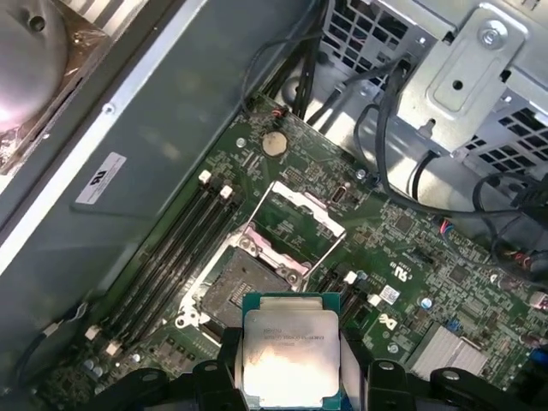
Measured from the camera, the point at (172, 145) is 0.215 m away.
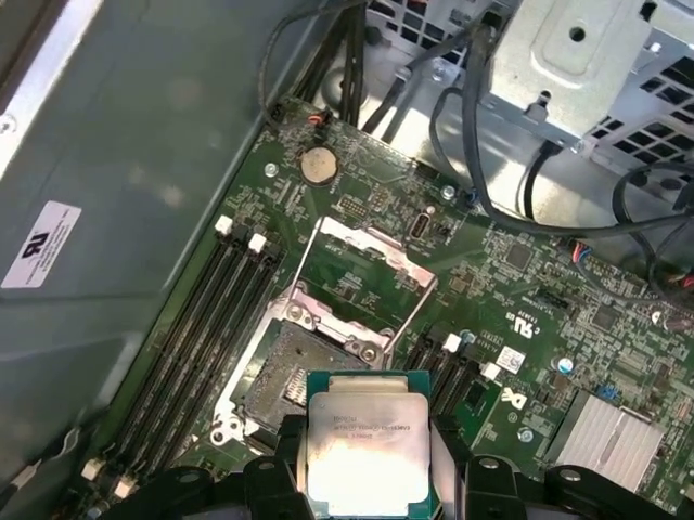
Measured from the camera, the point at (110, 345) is 0.215 m away.
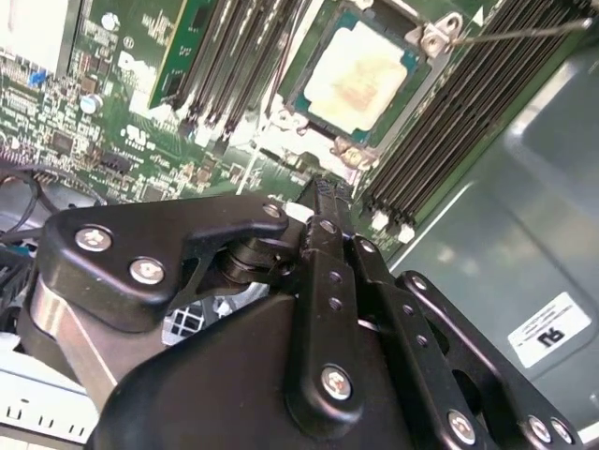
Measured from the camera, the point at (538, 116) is 0.199 m away.
